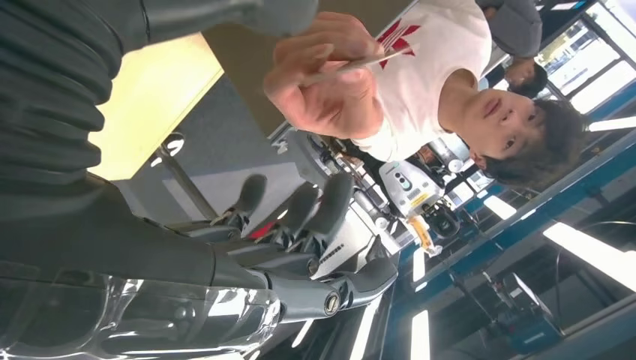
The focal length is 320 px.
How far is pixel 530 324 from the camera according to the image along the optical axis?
179.9 centimetres

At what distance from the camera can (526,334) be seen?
1.812 meters
